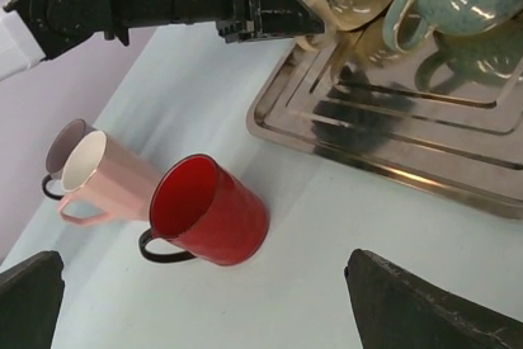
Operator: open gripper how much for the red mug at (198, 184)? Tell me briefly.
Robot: Around 11 cm across.
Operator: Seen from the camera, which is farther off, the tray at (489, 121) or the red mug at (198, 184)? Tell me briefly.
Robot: The red mug is the farther one.
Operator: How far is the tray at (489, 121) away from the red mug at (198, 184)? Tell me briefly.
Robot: ~26 cm
